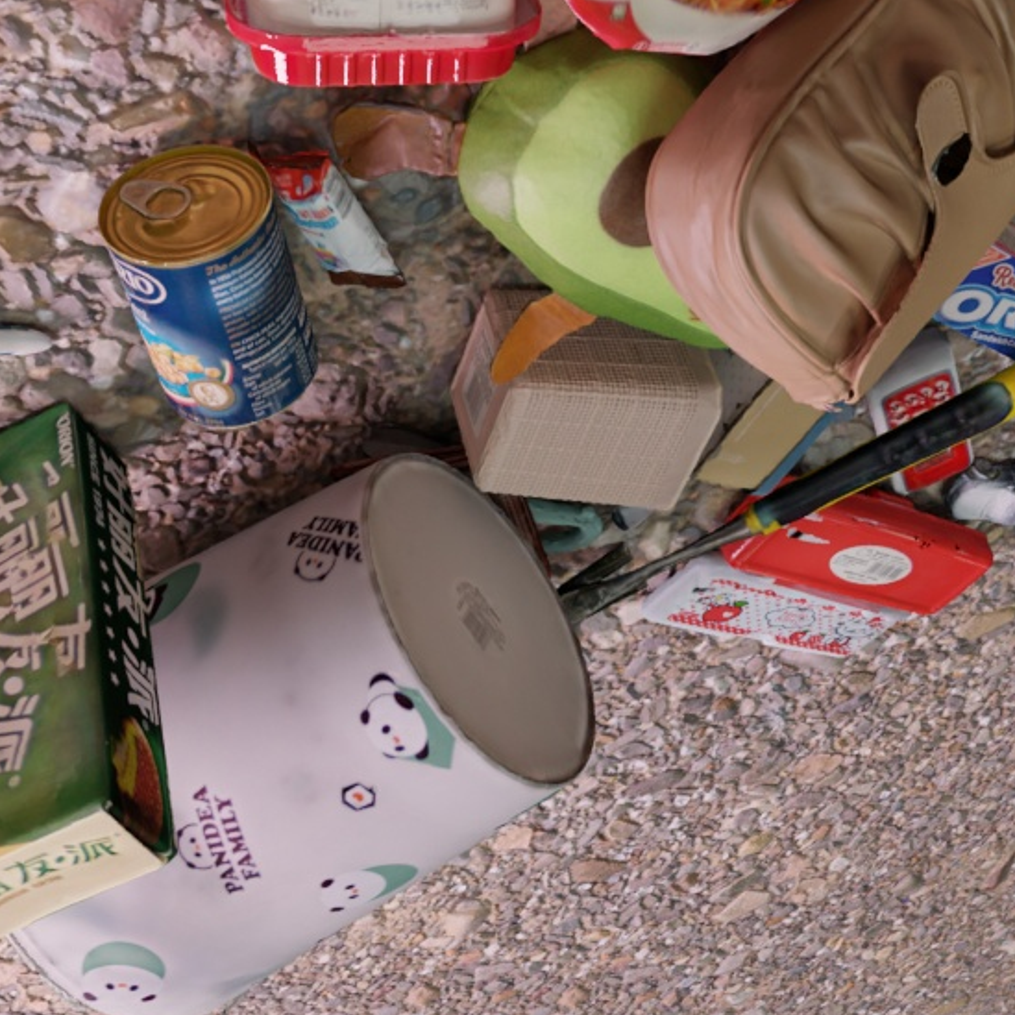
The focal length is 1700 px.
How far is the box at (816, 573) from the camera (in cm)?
111.4
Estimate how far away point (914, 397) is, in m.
1.022
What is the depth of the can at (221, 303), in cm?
76.4
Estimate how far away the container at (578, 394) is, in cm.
87.8
